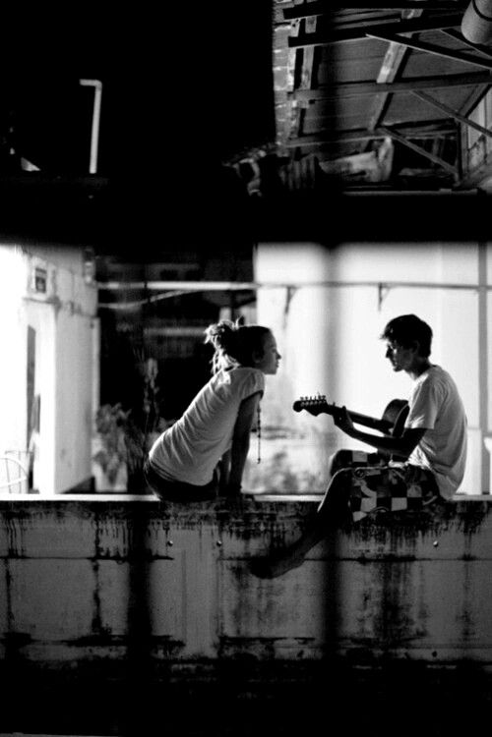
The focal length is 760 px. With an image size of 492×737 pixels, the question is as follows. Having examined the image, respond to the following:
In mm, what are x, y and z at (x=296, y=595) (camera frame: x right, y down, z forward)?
(249, 1113, 3736)

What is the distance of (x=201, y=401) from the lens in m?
3.85

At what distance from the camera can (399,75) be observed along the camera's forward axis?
15.7ft

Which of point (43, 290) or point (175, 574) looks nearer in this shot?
point (175, 574)

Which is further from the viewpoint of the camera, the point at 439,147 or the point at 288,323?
the point at 288,323

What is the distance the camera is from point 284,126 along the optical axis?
5922mm

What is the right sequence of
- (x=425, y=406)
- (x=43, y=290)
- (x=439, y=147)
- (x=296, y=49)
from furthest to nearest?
(x=43, y=290)
(x=439, y=147)
(x=296, y=49)
(x=425, y=406)

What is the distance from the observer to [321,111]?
570cm

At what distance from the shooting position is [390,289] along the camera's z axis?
22.9 ft

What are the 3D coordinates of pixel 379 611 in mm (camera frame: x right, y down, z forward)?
(652, 1191, 3725)

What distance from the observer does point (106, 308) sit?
1004 cm

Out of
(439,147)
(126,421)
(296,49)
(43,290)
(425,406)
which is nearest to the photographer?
(425,406)

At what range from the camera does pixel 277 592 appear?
147 inches

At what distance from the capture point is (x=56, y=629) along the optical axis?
149 inches

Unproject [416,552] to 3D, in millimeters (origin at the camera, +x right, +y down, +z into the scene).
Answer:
(835, 902, 3723)

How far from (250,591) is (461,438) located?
1.28m

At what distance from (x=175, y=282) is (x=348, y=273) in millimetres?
2637

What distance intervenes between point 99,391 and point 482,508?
6.99 meters

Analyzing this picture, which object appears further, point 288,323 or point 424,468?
point 288,323

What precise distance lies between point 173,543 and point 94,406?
628 centimetres

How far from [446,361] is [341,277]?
3.07 meters

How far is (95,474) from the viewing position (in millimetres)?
9562

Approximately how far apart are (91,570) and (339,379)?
158cm
